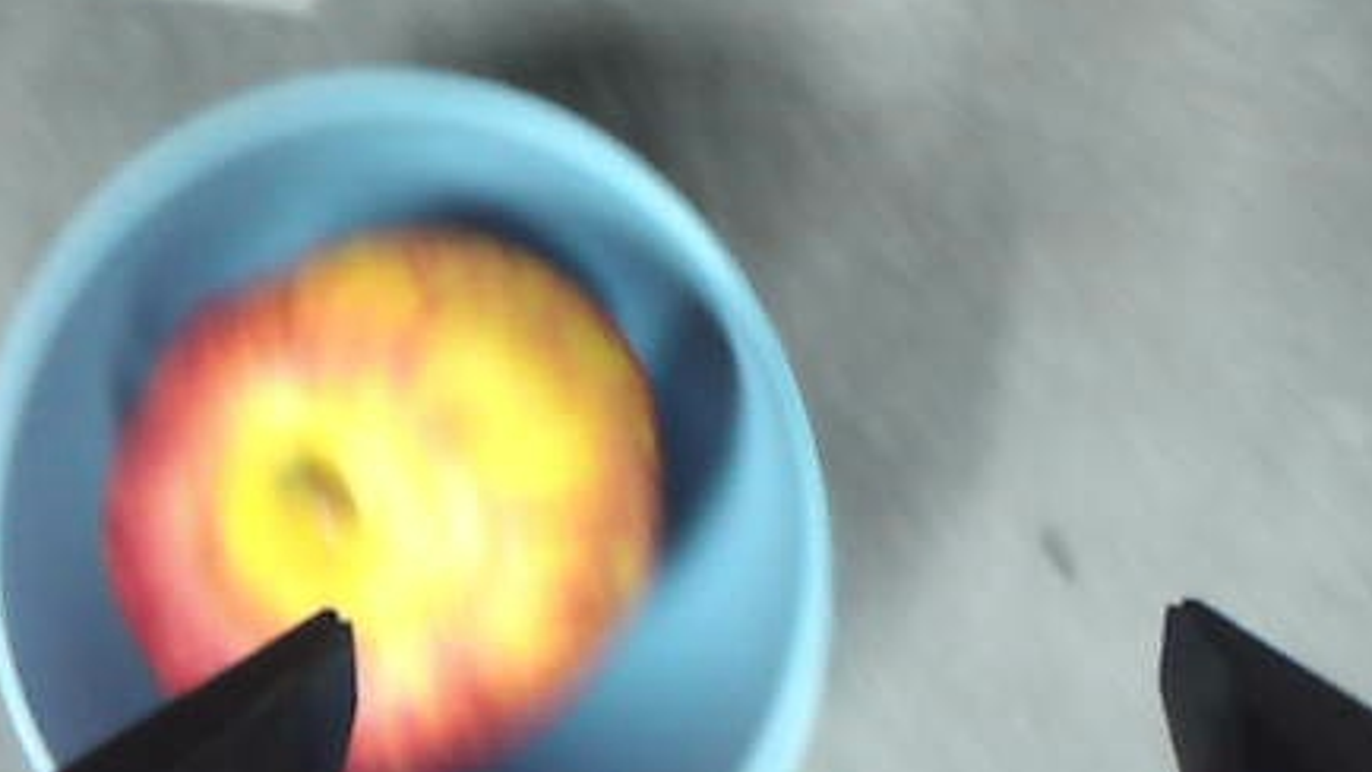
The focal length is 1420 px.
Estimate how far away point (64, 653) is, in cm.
20.3
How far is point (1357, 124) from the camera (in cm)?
22.6
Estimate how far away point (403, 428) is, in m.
0.18
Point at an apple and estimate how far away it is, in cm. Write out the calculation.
Pixel: (403, 438)
Edges: (156, 367), (623, 621)
Size in pixels = sqrt((623 - 156)^2 + (621 - 367)^2) = 532 px
Real size ≈ 7.1 cm
Depth = focal length * real size / size in pixels = 1420 * 7.1 / 532 = 19.0 cm
